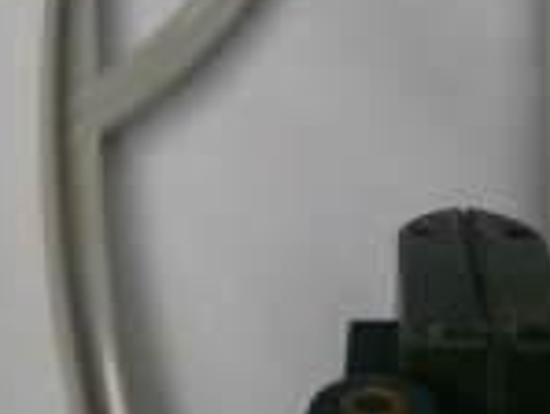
Q: depth check: point (1, 31) vs point (459, 389), which is farther
A: My answer is point (1, 31).
Q: I'm wondering how far point (97, 134) is from point (1, 31).
A: It comes to 3.1 centimetres.
Q: depth of point (68, 219)
A: Estimated at 15.2 centimetres.
Q: What's the z-distance of point (433, 12) from the camera?
A: 15.0 centimetres or so.
